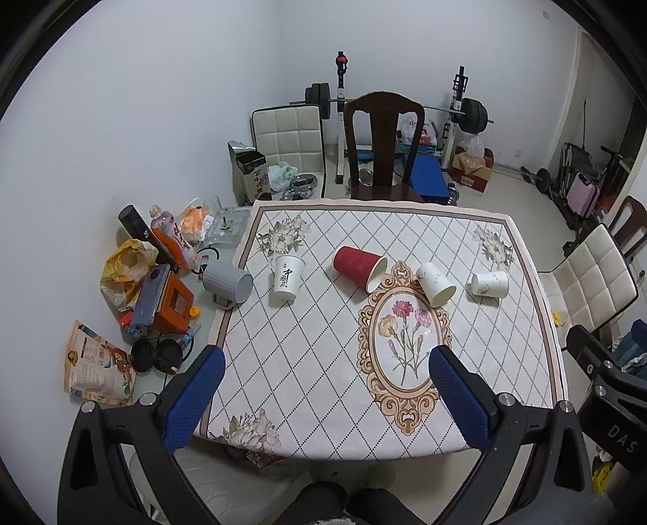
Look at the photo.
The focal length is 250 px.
### Point to the grey mug.
(229, 284)

### depth of the spot at (127, 295)
Measure in centimeters. Roughly is fine. Leave out the unit.
47

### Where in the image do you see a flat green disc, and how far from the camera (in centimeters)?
Not in frame.

### what depth is the tablecloth located at (307, 364) at
Measure in centimeters. Roughly is fine. Leave out the unit.
50

